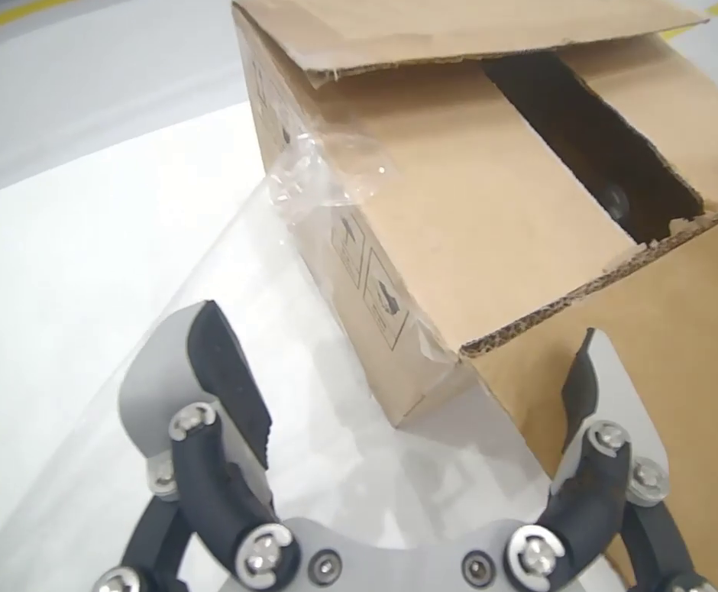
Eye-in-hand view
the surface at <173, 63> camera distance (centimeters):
139
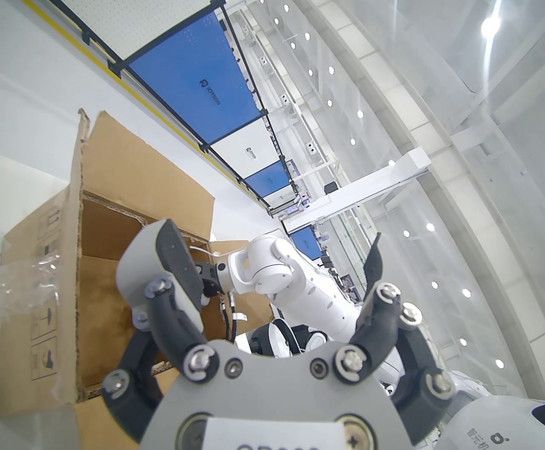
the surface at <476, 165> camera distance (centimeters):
580
